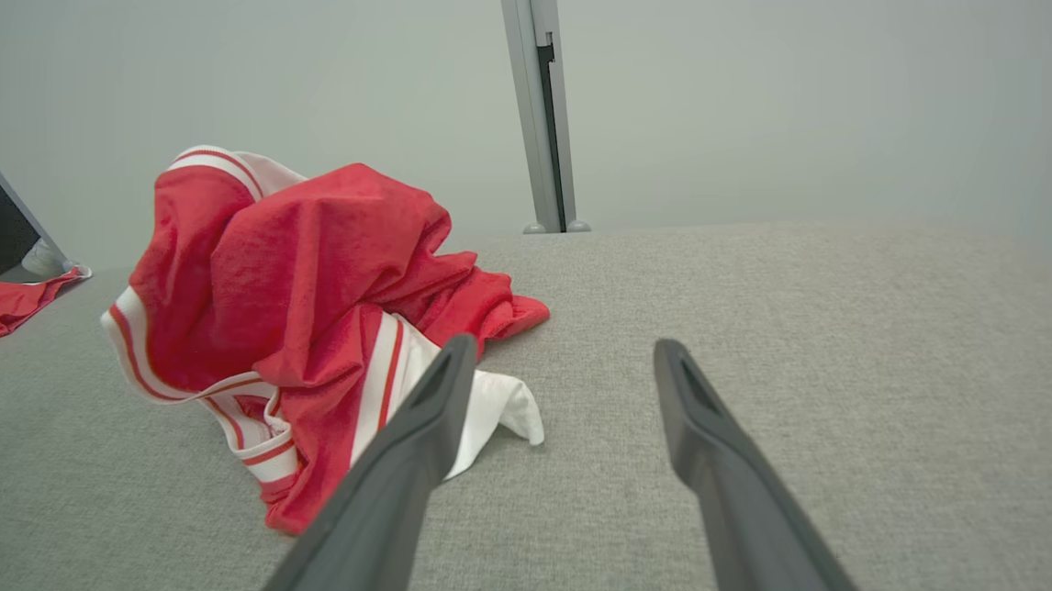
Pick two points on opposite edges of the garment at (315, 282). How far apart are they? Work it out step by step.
Real size: about 15.1 cm
Edge pixels: (194, 400), (413, 188)
Size in the image = sqrt((413 - 194)^2 + (400 - 188)^2) = 305 px
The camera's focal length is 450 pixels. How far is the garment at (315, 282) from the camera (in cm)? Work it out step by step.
Depth = focal length * real size / size in the image = 450 * 15.1 / 305 = 22.3 cm
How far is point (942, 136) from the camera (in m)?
0.581
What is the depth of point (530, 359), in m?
0.267
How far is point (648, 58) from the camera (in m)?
0.575
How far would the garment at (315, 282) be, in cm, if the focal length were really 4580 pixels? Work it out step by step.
Depth = focal length * real size / size in the image = 4580 * 15.1 / 305 = 226.7 cm
